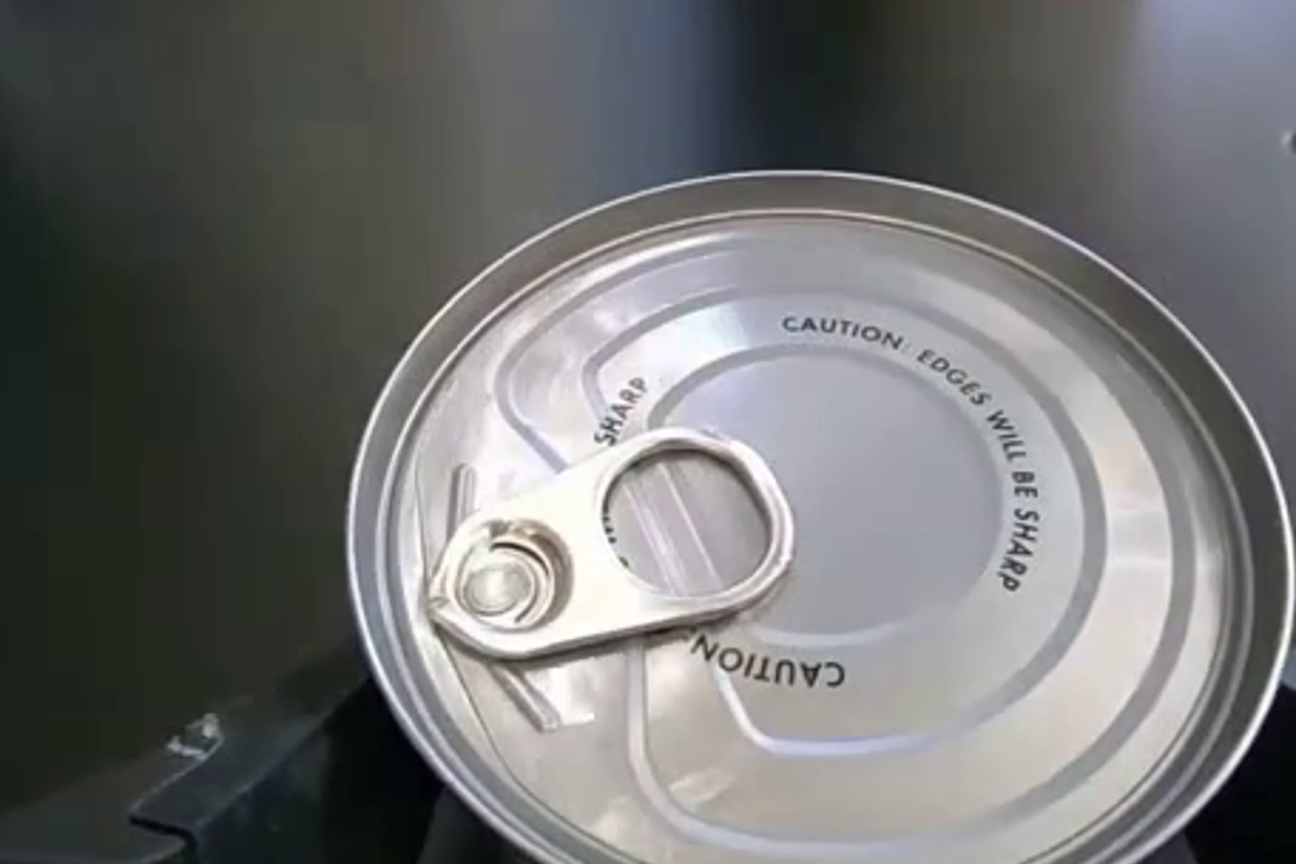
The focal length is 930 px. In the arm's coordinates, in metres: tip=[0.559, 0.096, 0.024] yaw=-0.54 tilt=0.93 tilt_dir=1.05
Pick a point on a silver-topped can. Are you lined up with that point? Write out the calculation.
Silver-topped can: at (817, 558)
Where the gripper would land if lowered straight down: (815, 649)
Gap right in the image ≈ -0.001 m
Gap up in the image ≈ -0.003 m
Image right, in the arm's axes = (cos(yaw), sin(yaw)) = (cos(-0.54), sin(-0.54)) = (0.858, -0.514)
Image up, in the arm's axes = (-sin(yaw), cos(yaw)) = (0.514, 0.858)
Move = gap right × image right + gap up × image up = -0.001 × (0.858, -0.514) + (-0.003) × (0.514, 0.858) = (-0.002, -0.002) m
Goal = tip + move = (0.559, 0.096) + (-0.002, -0.002) = (0.557, 0.094) m
Length of the move = √((-0.002)² + (-0.002)²) = 0.003 m
Lined up (within 0.02 m)? 0.003 < 0.02, so yes
